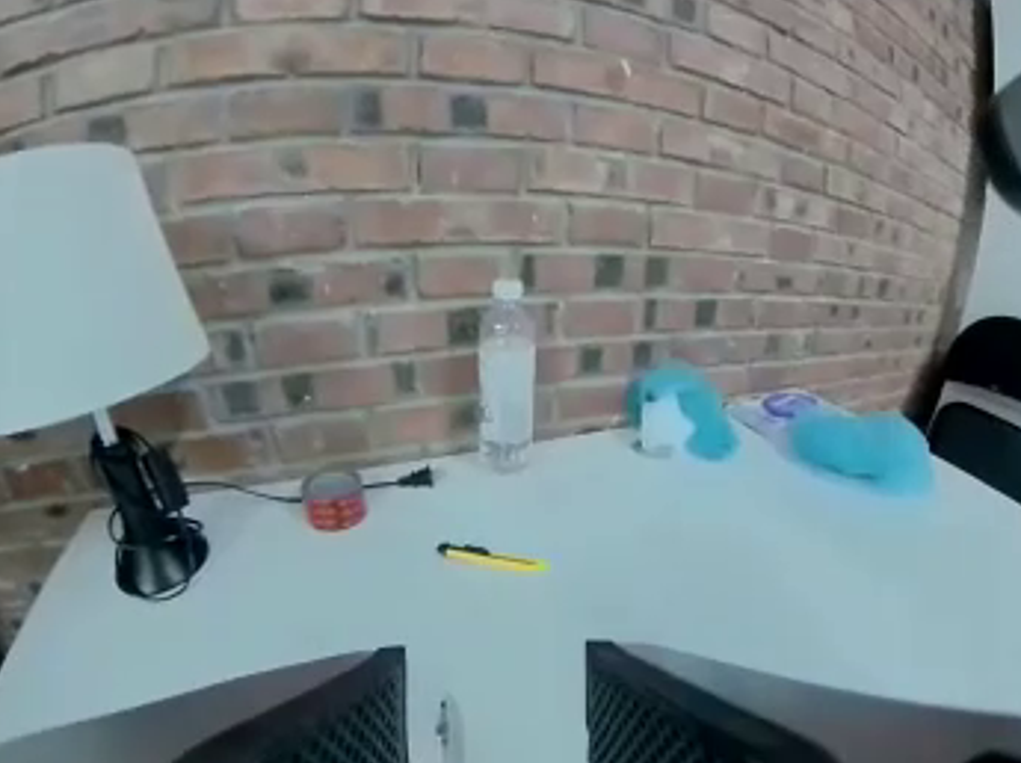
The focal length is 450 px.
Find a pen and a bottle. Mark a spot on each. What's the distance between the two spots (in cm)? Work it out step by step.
Pen: at (454, 554), depth ≈ 39.6 cm
Bottle: at (507, 338), depth ≈ 46.4 cm
Offset across the image ≈ 21.4 cm
Depth offset = 46.4 - 39.6 = 6.8 cm
Distance = sqrt(offset across the image^2 + depth offset^2) = sqrt(21.4^2 + 6.8^2) = 22.5 cm
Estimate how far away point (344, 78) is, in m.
0.354
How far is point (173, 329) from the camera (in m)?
0.279
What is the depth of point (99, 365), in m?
0.223
